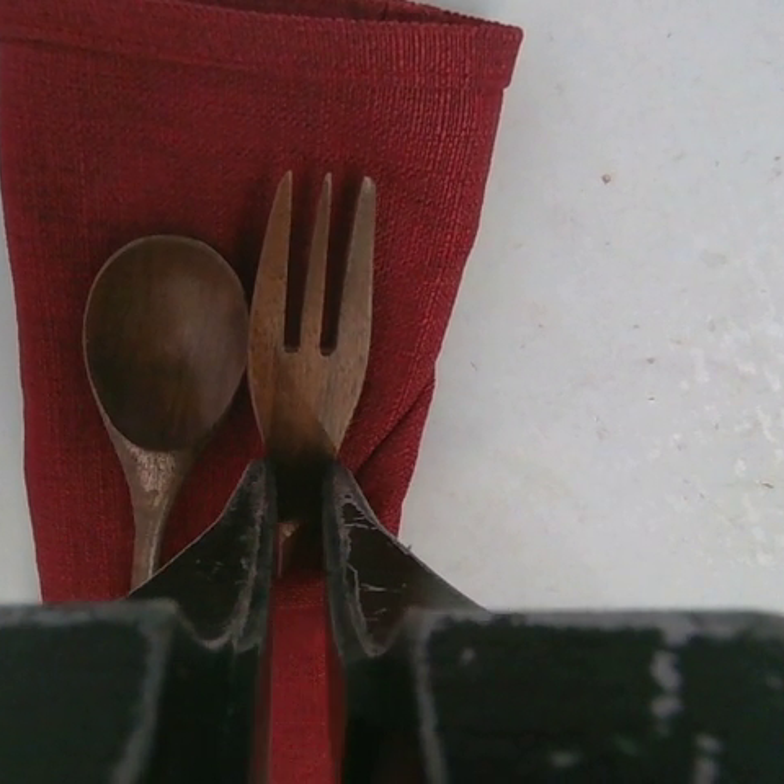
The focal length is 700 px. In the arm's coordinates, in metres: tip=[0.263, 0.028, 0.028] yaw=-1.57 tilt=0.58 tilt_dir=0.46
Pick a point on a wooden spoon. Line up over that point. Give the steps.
Wooden spoon: at (162, 335)
Where the gripper would land: (331, 440)
Error right in the picture ≈ -0.031 m
Error up in the picture ≈ 0.030 m
Picture right, in the arm's axes = (cos(yaw), sin(yaw)) = (cos(-1.57), sin(-1.57)) = (0.001, -1.000)
Picture up, in the arm's axes = (-sin(yaw), cos(yaw)) = (1.000, 0.001)
Move = error right * picture right + error up * picture up = -0.031 * (0.001, -1.000) + 0.030 * (1.000, 0.001) = (0.030, 0.031) m
New position = tip + move = (0.263, 0.028) + (0.030, 0.031) = (0.293, 0.059) m
Distance to move = sqrt(0.030^2 + 0.031^2) = 0.043 m
Already lined up (within 0.02 m)? 0.043 >= 0.02, so no
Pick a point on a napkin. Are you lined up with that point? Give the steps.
Napkin: at (61, 164)
Where the gripper would land: (331, 440)
Error right in the picture ≈ -0.053 m
Error up in the picture ≈ 0.063 m
Picture right, in the arm's axes = (cos(yaw), sin(yaw)) = (cos(-1.57), sin(-1.57)) = (0.001, -1.000)
Picture up, in the arm's axes = (-sin(yaw), cos(yaw)) = (1.000, 0.001)
Move = error right * picture right + error up * picture up = -0.053 * (0.001, -1.000) + 0.063 * (1.000, 0.001) = (0.063, 0.053) m
New position = tip + move = (0.263, 0.028) + (0.063, 0.053) = (0.326, 0.081) m
Distance to move = sqrt(0.063^2 + 0.053^2) = 0.082 m
Lined up (within 0.02 m)? 0.082 >= 0.02, so no
